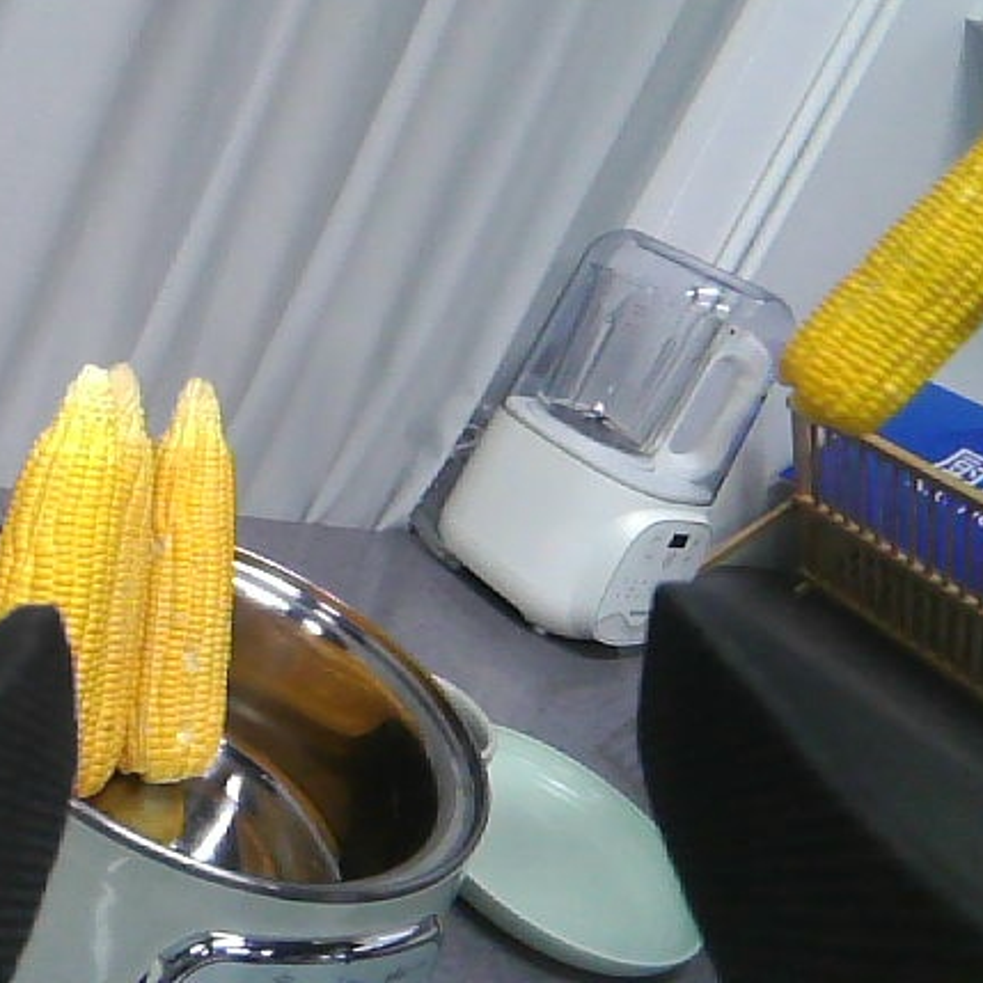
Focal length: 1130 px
Operator: Is the white blender narrow enough for a 0.1 metres grip? Yes or no?
Robot: no
Operator: To get the pale green round plate at (573, 874) to the white blender, which way does it have to go in the frame: down or up?
Robot: up
Operator: The white blender stays put while the pale green round plate at (573, 874) is moved to it. Is that move closer to the camera or farther from the camera?
Robot: farther
